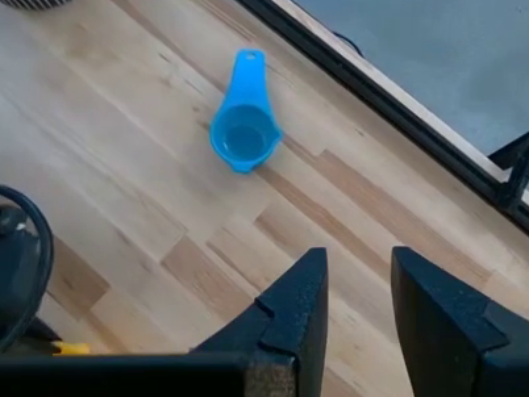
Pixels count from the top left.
[INFO] the light blue cup @ (244, 126) lateral side vs the fingertips: Left
[INFO] jaw tips to the light blue cup @ (244, 126) forward along the gripper's pointing direction: 0.340 m
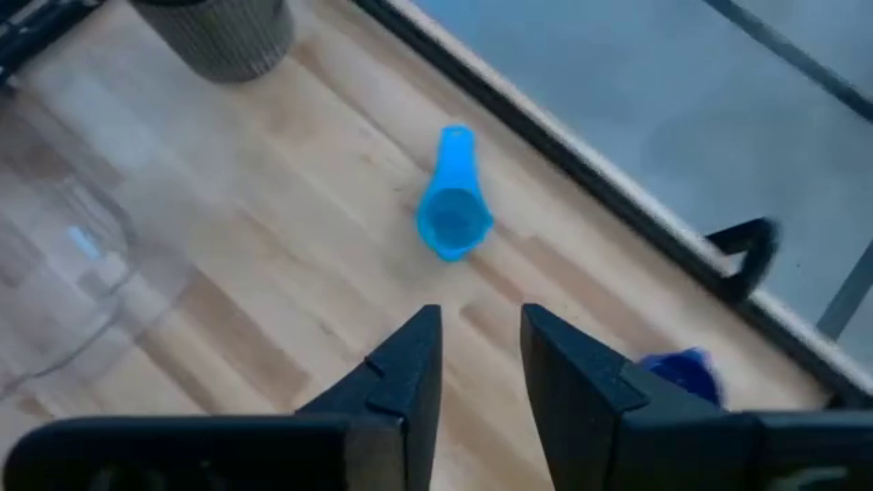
[INFO] jaw tips to the light blue cup @ (453, 217) forward along the gripper's pointing direction: 0.316 m
